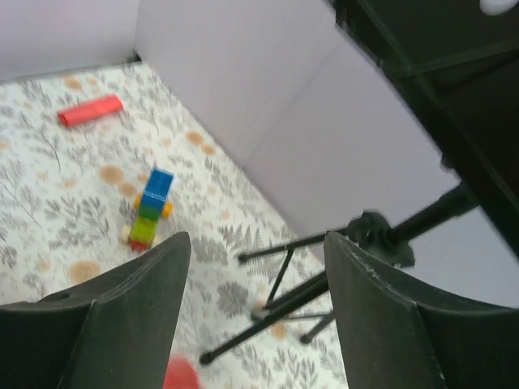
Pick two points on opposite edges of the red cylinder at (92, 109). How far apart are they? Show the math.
True size ≈ 11.7 cm
Endpoints: (60, 120), (120, 100)
Apparent size = √((120 - 60)² + (120 - 100)²) = 63 px
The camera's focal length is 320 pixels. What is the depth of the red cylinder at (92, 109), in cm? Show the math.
Distance from the camera = focal length × true size / apparent size = 320 × 11.7 / 63 = 59.4 cm
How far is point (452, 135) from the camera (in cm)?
18.8
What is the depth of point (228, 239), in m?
0.597
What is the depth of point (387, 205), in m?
0.543
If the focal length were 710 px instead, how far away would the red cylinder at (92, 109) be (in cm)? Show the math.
Distance from the camera = focal length × true size / apparent size = 710 × 11.7 / 63 = 131.9 cm
